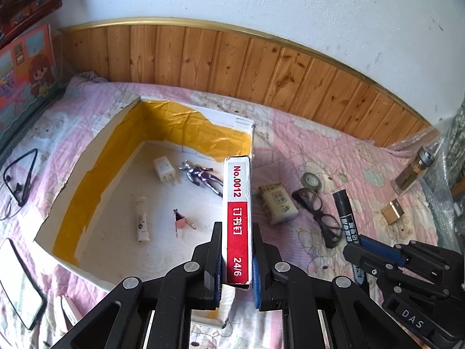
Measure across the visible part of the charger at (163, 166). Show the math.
Actual span ≈ 5.3 cm
Edge pixels: (159, 157), (171, 182)
Apparent span = √((171 - 159)² + (182 - 157)²) = 28 px
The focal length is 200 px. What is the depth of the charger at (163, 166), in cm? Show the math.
Distance from the camera = focal length × actual span / apparent span = 200 × 5.3 / 28 = 37.9 cm
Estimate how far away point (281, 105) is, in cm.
60.8
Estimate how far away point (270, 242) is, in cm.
32.9
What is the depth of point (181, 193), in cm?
35.2
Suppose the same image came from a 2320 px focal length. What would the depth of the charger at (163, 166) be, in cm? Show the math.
Distance from the camera = focal length × actual span / apparent span = 2320 × 5.3 / 28 = 439.1 cm
